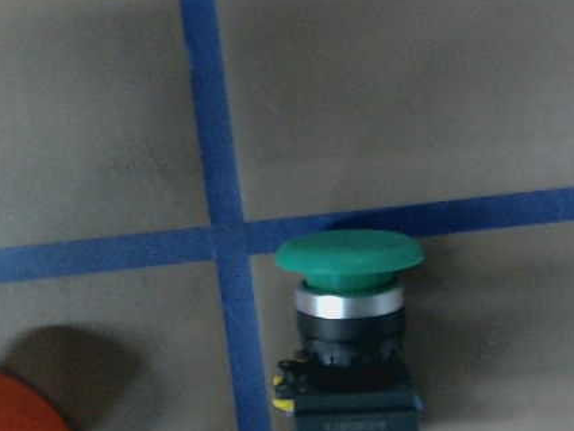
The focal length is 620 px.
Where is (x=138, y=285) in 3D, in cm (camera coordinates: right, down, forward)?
(-4.3, 2.1, 18.8)

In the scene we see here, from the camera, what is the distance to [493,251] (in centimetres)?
18.1

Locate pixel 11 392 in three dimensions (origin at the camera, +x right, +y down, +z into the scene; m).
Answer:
(-0.077, 0.050, 0.183)

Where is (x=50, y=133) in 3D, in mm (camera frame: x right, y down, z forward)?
(-67, -23, 186)

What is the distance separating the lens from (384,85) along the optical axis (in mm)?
180

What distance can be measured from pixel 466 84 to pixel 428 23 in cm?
2.1

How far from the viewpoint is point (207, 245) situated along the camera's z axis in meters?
0.186

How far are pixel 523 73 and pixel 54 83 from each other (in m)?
0.135

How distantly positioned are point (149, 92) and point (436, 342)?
4.39 inches

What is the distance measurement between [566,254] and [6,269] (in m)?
0.165

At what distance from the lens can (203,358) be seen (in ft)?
0.616

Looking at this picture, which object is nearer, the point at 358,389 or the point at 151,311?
the point at 358,389

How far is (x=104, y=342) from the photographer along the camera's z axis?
0.189 metres

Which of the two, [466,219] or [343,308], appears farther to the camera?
[466,219]

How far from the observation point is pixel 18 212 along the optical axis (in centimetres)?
18.8

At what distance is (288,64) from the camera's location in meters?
0.181

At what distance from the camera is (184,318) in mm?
187

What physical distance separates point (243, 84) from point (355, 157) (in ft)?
0.126

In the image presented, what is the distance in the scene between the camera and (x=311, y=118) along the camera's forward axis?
0.597 feet

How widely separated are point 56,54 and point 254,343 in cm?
10.0
